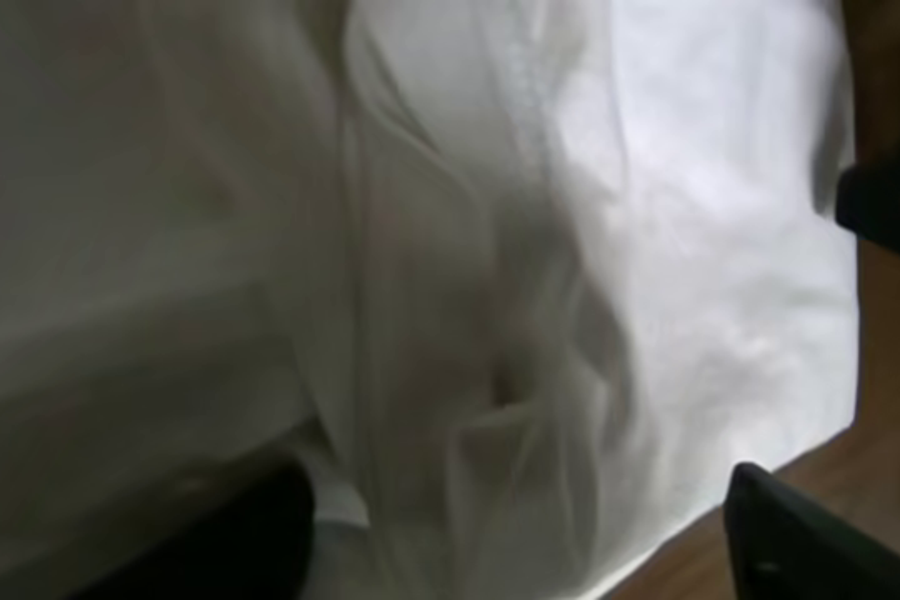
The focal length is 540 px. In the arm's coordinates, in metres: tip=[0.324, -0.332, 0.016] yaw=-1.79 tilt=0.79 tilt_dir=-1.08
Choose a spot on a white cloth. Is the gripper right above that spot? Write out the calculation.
White cloth: pixel (625, 350)
Where the gripper would land: (446, 468)
Offset right in the image ≈ 0.035 m
Offset up in the image ≈ 0.024 m
Image right, in the arm's axes = (cos(yaw), sin(yaw)) = (cos(-1.79), sin(-1.79)) = (-0.217, -0.976)
Image up, in the arm's axes = (-sin(yaw), cos(yaw)) = (0.976, -0.217)
Move = offset right × image right + offset up × image up = 0.035 × (-0.217, -0.976) + 0.024 × (0.976, -0.217) = (0.016, -0.039) m
Goal = tip + move = (0.324, -0.332) + (0.016, -0.039) = (0.340, -0.371) m
Distance to move = √(0.016² + (-0.039)²) = 0.042 m
Lined up (within 0.02 m)? 0.042 ≥ 0.02, so no
